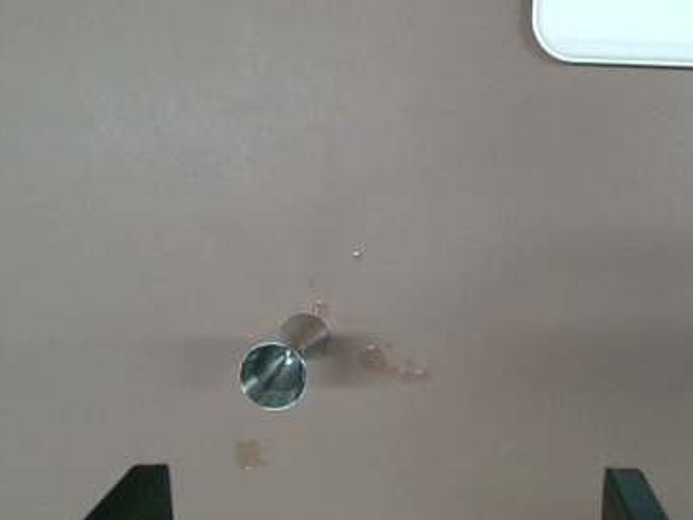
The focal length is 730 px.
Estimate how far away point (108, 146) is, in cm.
60.5
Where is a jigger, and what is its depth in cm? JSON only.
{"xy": [272, 367], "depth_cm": 51.4}
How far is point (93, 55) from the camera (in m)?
0.60
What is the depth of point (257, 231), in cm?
61.0
